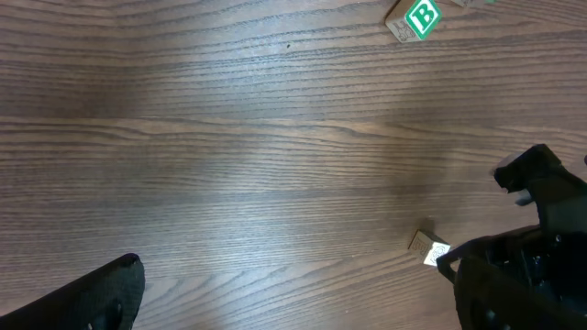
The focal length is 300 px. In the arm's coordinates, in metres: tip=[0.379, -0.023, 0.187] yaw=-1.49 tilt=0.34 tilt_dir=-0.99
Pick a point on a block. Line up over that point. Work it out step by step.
Block: at (428, 247)
Going straight down, the gripper lands at: (229, 143)
Gap right in the image ≈ 0.230 m
Gap up in the image ≈ -0.139 m
Image right, in the arm's axes = (cos(yaw), sin(yaw)) = (cos(-1.49), sin(-1.49)) = (0.081, -0.997)
Image up, in the arm's axes = (-sin(yaw), cos(yaw)) = (0.997, 0.081)
Move = gap right · image right + gap up · image up = 0.230 · (0.081, -0.997) + (-0.139) · (0.997, 0.081) = (-0.120, -0.241) m
Target = tip + move = (0.379, -0.023) + (-0.120, -0.241) = (0.259, -0.264) m
Length of the move = √((-0.120)² + (-0.241)²) = 0.269 m
Lined up to begin with (within 0.02 m)? 0.269 ≥ 0.02, so no
